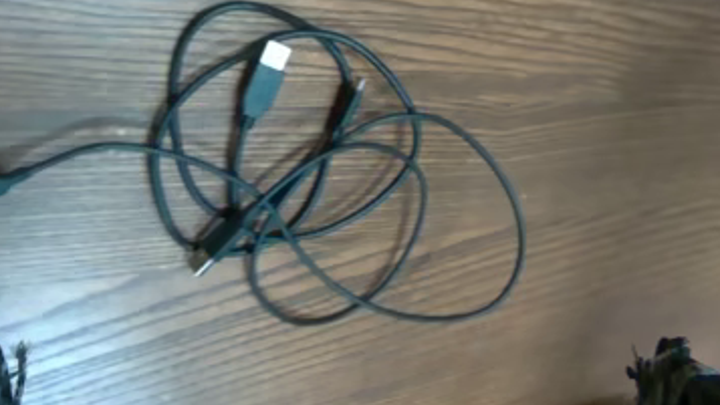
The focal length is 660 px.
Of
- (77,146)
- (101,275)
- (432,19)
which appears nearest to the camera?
(77,146)

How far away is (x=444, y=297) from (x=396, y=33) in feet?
0.63

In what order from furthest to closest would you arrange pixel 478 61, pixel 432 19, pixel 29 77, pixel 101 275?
pixel 478 61
pixel 432 19
pixel 101 275
pixel 29 77

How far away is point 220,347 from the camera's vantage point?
39.5cm

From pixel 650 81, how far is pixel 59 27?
0.42 meters

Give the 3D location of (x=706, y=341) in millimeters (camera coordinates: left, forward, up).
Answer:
(-341, 669, -136)

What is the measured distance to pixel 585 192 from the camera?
1.670 feet

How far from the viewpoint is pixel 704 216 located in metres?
0.60

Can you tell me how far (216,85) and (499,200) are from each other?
22.4cm

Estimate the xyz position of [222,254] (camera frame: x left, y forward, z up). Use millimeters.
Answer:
(75, 359, -28)

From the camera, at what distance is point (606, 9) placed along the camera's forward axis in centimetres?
45.8

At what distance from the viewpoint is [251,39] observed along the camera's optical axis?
0.34 metres

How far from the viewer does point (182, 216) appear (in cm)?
35.5

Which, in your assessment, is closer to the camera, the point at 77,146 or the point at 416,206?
the point at 77,146

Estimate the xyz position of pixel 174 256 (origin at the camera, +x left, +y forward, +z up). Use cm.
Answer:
(10.2, 36.1, -3.0)

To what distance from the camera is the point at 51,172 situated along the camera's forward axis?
1.028 ft

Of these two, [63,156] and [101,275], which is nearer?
[63,156]

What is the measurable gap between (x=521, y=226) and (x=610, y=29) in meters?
0.15

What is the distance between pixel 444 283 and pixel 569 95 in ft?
0.53

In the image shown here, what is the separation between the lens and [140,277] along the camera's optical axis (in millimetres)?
355

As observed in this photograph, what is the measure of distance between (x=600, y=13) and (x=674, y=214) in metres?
0.21

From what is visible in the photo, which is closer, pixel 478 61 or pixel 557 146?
pixel 478 61

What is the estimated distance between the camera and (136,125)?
1.070ft
